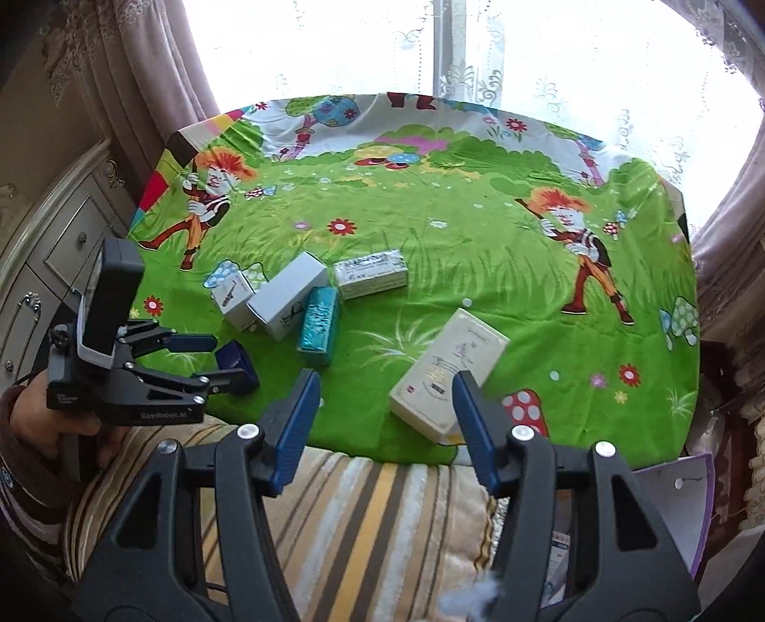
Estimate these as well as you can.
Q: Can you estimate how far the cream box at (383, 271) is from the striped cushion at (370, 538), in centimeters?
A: 24.2 centimeters.
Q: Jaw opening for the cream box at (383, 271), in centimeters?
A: 4.0 centimeters.
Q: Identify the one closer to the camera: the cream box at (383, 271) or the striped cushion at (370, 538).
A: The striped cushion.
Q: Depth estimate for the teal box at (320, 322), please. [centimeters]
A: 26.3 centimeters.
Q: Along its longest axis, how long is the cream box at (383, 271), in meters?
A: 0.074 meters.
